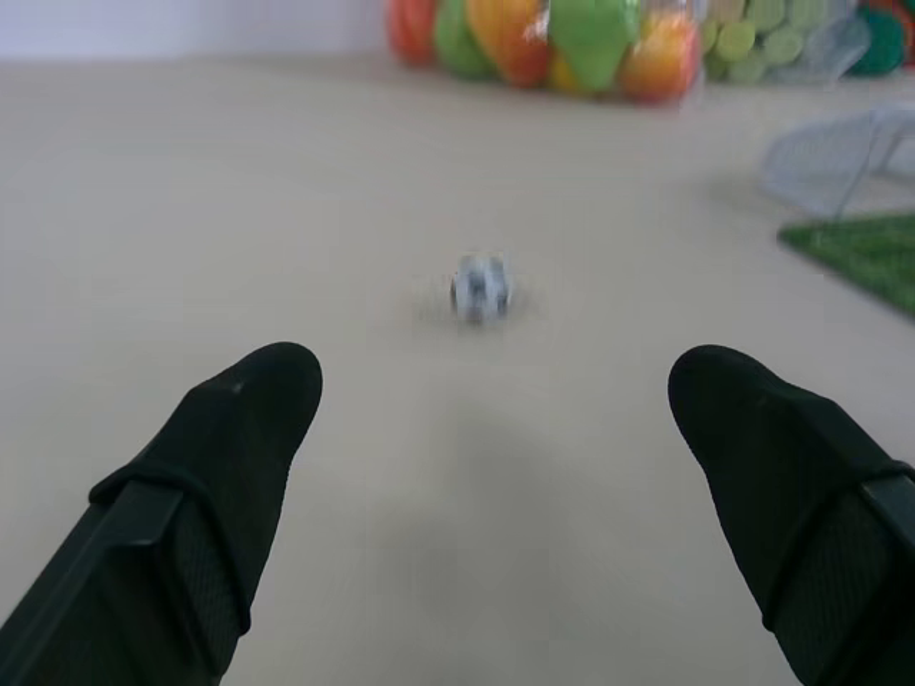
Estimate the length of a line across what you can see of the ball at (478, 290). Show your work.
Actual size ~ 2.3 cm
Edge pixels: (451, 290), (509, 290)
Apparent size = 509 - 451 = 58 px
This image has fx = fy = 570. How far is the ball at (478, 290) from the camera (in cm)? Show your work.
Distance from the camera = focal length * actual size / apparent size = 570 * 2.3 / 58 = 22.6 cm
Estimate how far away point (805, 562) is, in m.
0.069
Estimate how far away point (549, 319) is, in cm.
20.7
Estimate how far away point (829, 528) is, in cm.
6.6
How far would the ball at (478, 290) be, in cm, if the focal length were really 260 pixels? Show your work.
Distance from the camera = focal length * actual size / apparent size = 260 * 2.3 / 58 = 10.3 cm
